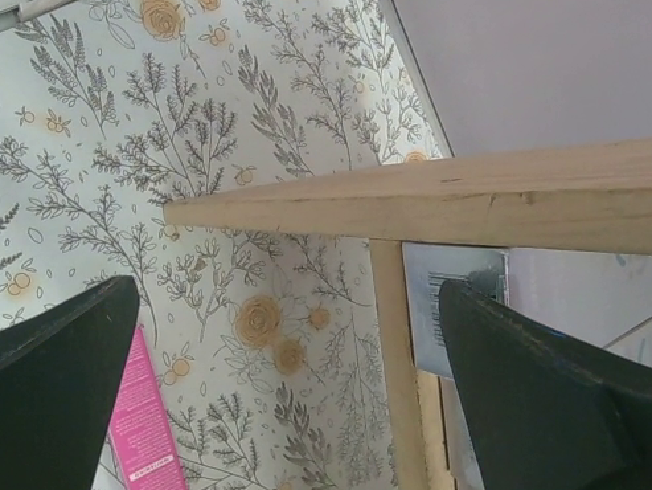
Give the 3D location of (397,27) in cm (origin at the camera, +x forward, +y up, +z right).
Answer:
(47.6, 20.0, 6.6)

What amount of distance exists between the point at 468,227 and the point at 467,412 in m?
0.048

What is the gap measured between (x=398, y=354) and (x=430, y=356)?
15 mm

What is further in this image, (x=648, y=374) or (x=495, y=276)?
(x=495, y=276)

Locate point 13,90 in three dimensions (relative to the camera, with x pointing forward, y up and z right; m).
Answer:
(0.280, 0.088, -0.178)

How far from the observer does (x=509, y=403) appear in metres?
0.105

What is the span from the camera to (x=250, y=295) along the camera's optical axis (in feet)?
1.248

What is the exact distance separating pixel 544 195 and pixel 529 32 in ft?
1.133

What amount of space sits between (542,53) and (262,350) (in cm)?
31.9

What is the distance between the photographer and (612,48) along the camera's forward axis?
0.384 metres

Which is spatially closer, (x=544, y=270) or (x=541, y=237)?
(x=541, y=237)

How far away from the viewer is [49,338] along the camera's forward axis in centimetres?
9.6

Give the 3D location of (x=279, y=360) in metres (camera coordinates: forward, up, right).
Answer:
(0.398, -0.088, -0.036)

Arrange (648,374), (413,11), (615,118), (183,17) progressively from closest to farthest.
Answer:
1. (648,374)
2. (183,17)
3. (615,118)
4. (413,11)

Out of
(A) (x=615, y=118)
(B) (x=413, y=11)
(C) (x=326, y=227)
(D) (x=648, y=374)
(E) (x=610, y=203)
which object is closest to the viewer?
(D) (x=648, y=374)

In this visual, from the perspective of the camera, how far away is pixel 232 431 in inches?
14.83

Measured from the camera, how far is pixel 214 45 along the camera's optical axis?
1.158ft

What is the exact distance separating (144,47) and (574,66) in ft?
1.049

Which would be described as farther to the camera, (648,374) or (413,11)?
(413,11)

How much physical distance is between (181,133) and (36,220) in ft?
0.352

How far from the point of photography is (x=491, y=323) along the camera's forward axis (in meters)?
0.114

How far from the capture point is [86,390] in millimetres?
113

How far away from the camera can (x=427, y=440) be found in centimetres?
17.6
